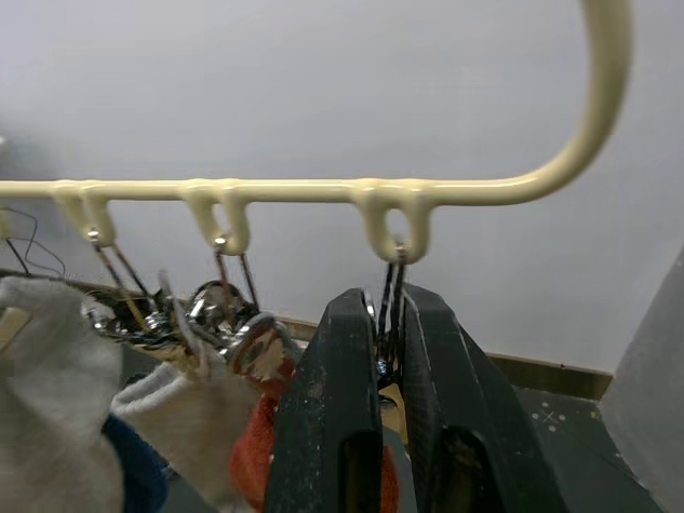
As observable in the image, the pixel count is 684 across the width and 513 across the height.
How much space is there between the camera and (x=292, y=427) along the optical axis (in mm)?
62

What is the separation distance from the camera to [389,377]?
0.298 feet

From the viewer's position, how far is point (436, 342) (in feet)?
0.241

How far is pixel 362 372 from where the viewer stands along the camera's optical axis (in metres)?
0.068

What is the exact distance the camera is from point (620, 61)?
6.7cm

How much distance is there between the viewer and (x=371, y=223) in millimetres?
98

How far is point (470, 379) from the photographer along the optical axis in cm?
6.7

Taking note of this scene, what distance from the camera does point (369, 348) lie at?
0.073 m

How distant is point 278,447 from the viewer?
6.1 centimetres

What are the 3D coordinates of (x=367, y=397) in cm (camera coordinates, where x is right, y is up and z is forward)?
(0.4, -2.1, 6.4)
